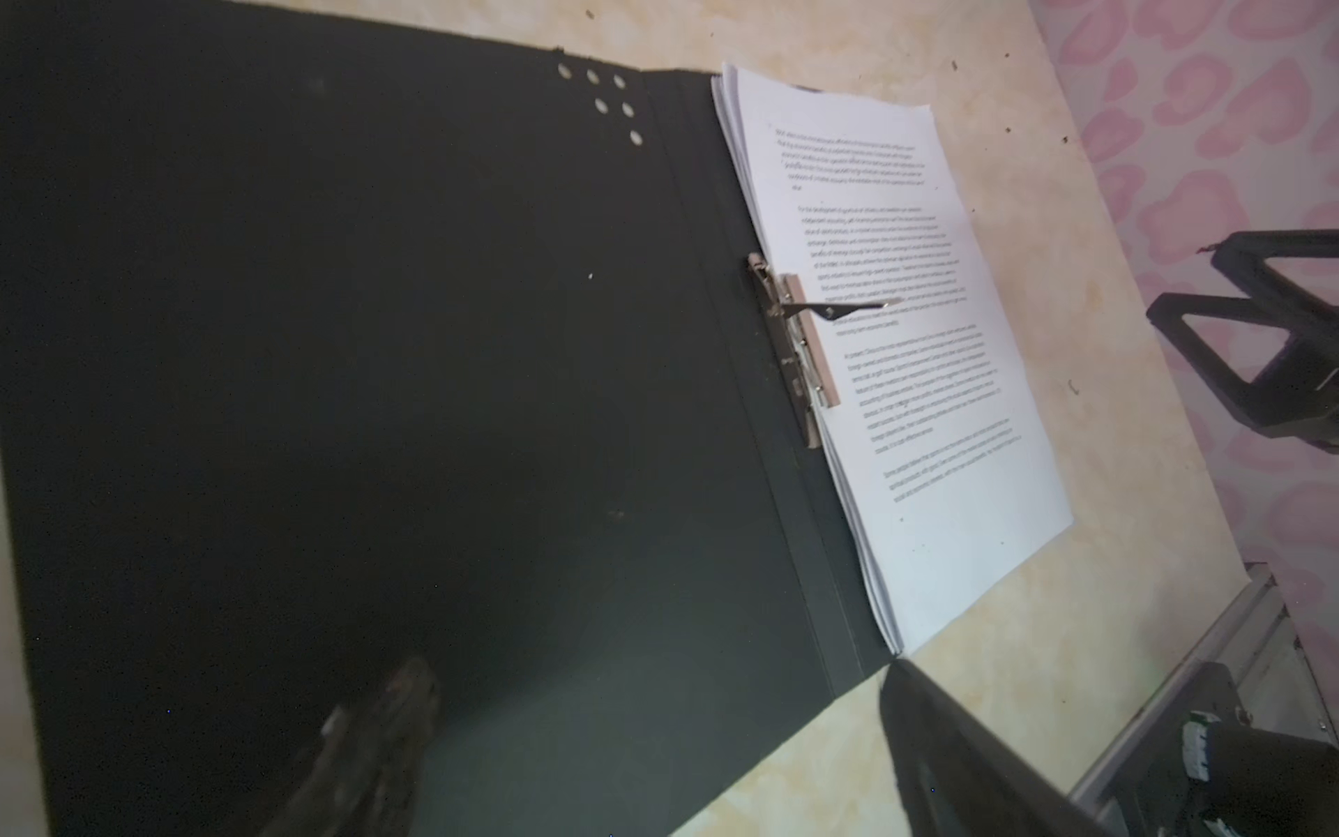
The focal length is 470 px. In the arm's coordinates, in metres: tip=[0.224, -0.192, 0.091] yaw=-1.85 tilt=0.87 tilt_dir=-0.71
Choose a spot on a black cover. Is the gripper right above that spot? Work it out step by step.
Black cover: at (392, 399)
Where the gripper would land: (545, 642)
Gap right in the picture ≈ -0.057 m
Gap up in the picture ≈ 0.073 m
Picture right, in the arm's axes = (cos(yaw), sin(yaw)) = (cos(-1.85), sin(-1.85)) = (-0.276, -0.961)
Picture up, in the arm's axes = (-sin(yaw), cos(yaw)) = (0.961, -0.276)
Move = gap right × picture right + gap up × picture up = -0.057 × (-0.276, -0.961) + 0.073 × (0.961, -0.276) = (0.086, 0.035) m
Goal = tip + move = (0.224, -0.192) + (0.086, 0.035) = (0.310, -0.157) m
Length of the move = √(0.086² + 0.035²) = 0.093 m
Lined up (within 0.02 m)? 0.093 ≥ 0.02, so no
